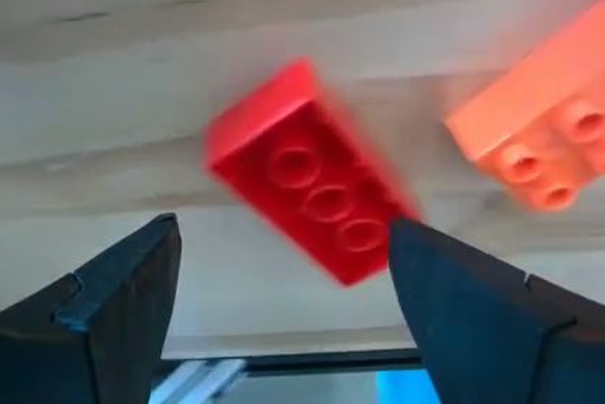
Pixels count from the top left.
Query: Pushing the red block @ <311, 172> in a straight line until it touches the orange block @ <578, 109>: which way does the red block @ <311, 172> travel in the camera's view, right or left?
Result: Right.
Query: Which way in the image would the orange block @ <578, 109> need to slide to cover the red block @ <311, 172>, right or left?
Result: Left.
